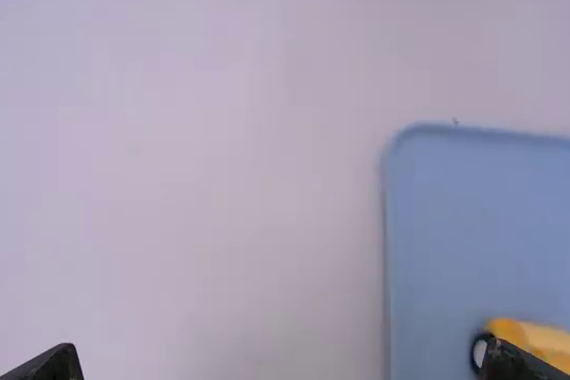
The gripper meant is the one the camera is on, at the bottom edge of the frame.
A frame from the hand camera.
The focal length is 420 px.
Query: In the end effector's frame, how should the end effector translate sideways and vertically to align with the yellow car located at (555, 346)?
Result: 15.7 centimeters to the right, then 9.9 centimeters down
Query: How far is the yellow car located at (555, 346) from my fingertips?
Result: 21.5 centimeters
